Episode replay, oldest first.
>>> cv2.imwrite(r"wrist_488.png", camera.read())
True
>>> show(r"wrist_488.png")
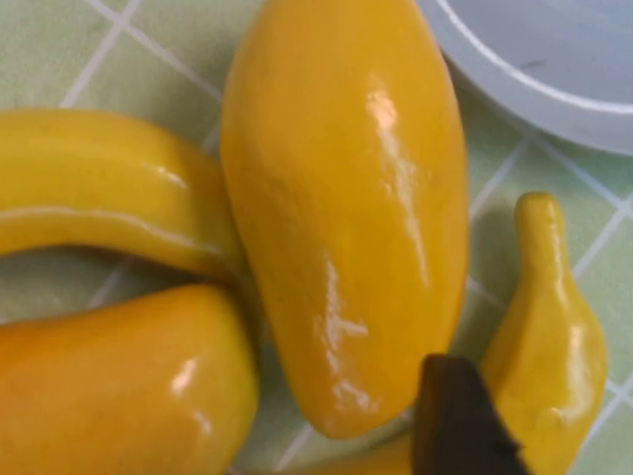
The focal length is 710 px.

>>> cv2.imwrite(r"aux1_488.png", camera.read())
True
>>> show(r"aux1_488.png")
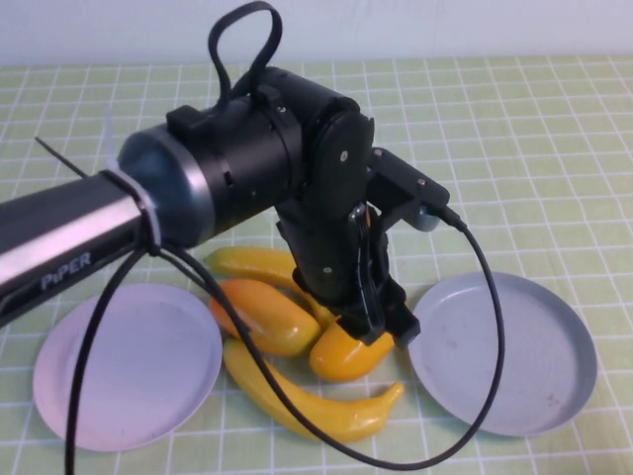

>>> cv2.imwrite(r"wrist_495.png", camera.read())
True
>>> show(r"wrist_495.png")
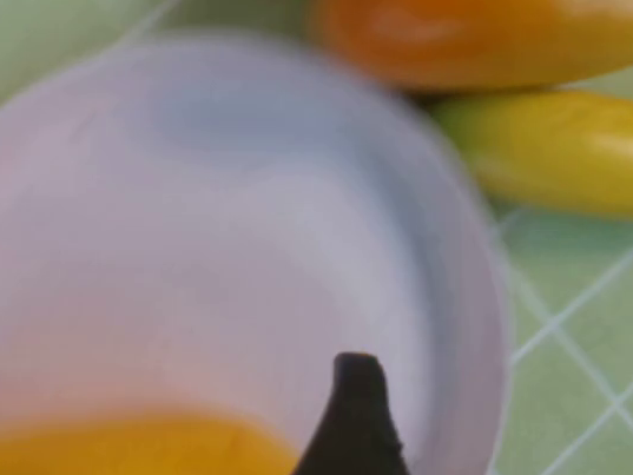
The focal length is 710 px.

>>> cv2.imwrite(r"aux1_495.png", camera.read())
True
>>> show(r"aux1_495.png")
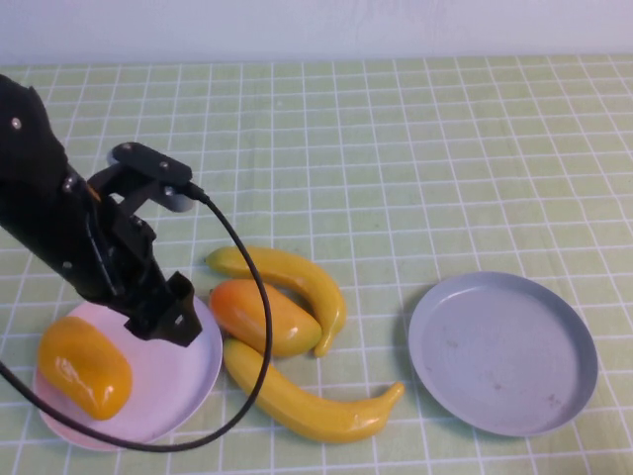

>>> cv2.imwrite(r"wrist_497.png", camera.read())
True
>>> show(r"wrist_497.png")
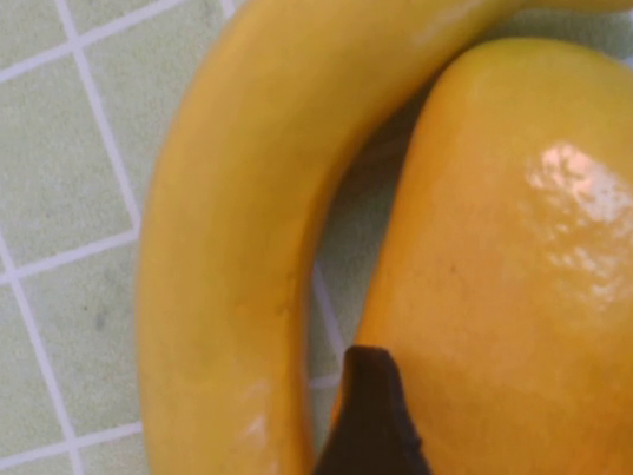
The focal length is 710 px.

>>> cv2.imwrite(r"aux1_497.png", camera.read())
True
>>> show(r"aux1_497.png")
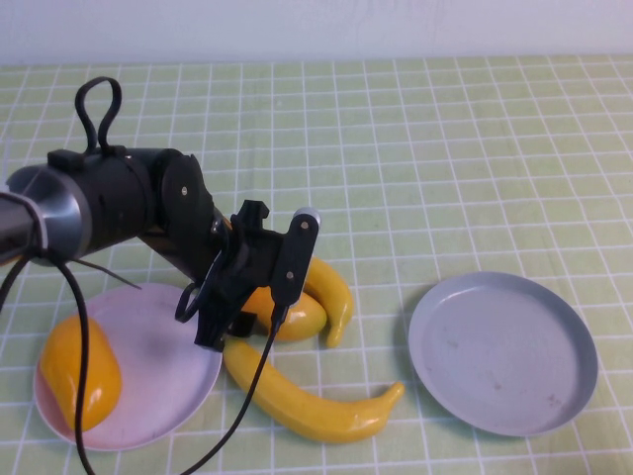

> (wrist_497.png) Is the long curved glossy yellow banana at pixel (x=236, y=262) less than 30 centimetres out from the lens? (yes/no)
Yes
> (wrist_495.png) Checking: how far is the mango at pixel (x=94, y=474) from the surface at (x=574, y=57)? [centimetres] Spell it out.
Seventeen centimetres
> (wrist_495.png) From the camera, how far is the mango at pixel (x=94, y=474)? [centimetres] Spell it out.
Nineteen centimetres
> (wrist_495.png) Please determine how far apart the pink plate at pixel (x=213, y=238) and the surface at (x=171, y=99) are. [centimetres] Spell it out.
Four centimetres
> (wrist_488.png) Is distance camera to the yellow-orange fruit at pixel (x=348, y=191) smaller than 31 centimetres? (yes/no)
Yes
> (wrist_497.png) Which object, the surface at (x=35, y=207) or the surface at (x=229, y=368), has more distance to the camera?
The surface at (x=35, y=207)
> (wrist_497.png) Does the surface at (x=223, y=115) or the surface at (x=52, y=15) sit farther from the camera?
The surface at (x=52, y=15)
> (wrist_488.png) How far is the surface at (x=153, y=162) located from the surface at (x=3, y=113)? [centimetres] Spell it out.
Four centimetres
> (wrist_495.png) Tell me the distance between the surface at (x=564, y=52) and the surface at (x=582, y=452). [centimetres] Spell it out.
Fourteen centimetres
